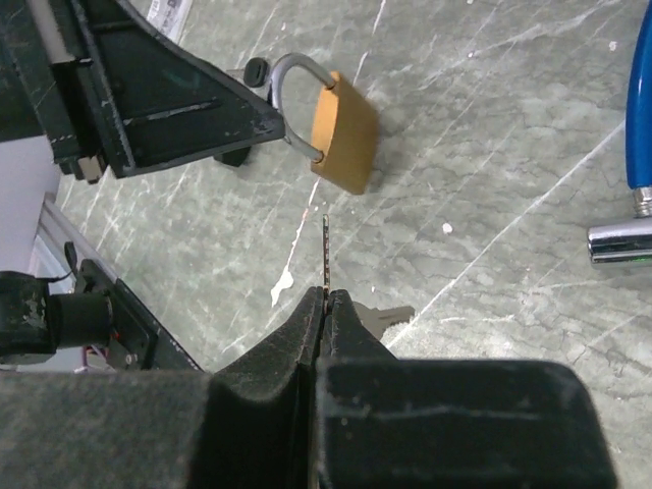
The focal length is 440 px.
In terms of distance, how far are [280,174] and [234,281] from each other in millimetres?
108

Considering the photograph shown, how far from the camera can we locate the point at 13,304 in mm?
449

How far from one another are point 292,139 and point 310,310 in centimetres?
15.8

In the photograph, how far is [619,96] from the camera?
0.718 ft

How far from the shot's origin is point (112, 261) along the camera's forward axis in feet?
1.864

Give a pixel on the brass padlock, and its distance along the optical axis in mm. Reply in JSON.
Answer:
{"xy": [346, 121], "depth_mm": 281}

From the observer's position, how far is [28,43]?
0.166 metres

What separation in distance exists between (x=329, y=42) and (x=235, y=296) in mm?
233

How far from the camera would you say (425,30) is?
295 millimetres

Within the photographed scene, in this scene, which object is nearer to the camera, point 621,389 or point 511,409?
point 511,409

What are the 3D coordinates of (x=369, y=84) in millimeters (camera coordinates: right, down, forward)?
(32, -118, 324)

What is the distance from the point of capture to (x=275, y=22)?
39.4 centimetres

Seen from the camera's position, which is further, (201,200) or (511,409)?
(201,200)

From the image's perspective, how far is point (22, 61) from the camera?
16.7 cm

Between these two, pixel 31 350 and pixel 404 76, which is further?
pixel 31 350

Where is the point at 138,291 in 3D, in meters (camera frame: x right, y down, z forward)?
(-0.218, 0.055, 0.523)

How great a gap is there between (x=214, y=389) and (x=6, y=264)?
85.6 cm

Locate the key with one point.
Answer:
(325, 255)

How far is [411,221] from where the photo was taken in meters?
0.294
